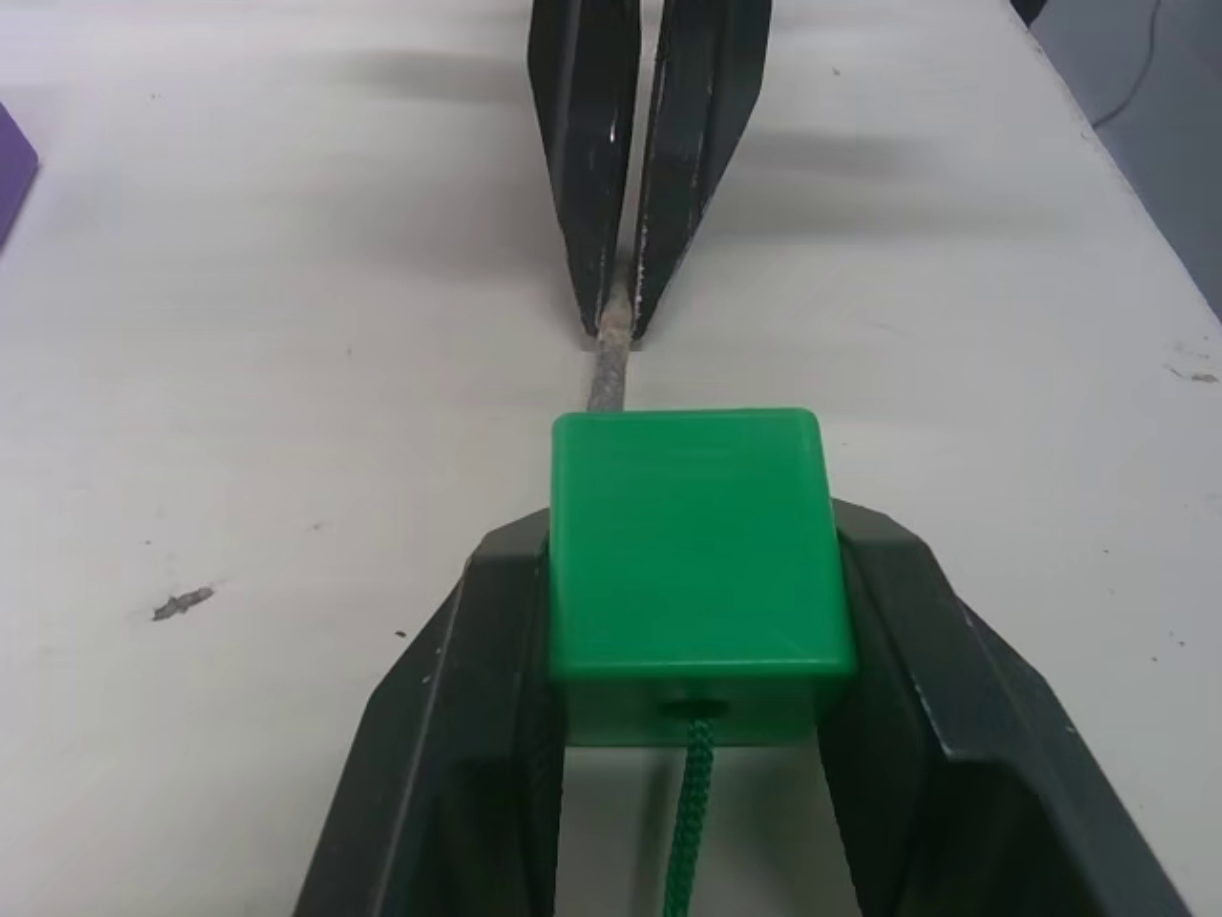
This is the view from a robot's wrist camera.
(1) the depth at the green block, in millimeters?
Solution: Somewhere near 71 millimetres.
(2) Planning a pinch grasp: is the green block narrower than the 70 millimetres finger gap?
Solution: Yes
